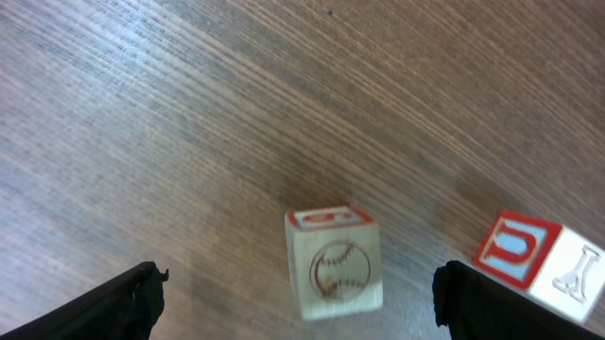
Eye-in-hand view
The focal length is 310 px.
The actual distance between the surface at 252,259 and the surface at 213,255 is close to 1.6 centimetres.
The depth of the surface at 48,187 is 11.4 centimetres.
The straight-line distance between the surface at 535,76 and the surface at 307,72 is 11.2 centimetres.
Between the surface at 535,76 and the surface at 213,255, the one closer to the camera is the surface at 213,255.
The camera sees the surface at 517,176 at a depth of 14.9 centimetres.
The camera is separated from the surface at 252,259 by 13.0 centimetres.
Seen from the camera, the surface at 307,72 lies at a depth of 12.8 centimetres.
The surface at 282,132 sits 12.8 centimetres from the camera.
